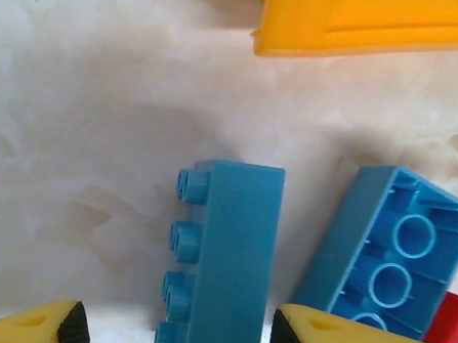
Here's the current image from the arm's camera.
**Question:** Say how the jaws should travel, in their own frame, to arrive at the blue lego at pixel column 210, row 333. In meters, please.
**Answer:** 0.008 m to the right, 0.006 m down, 0.002 m forward

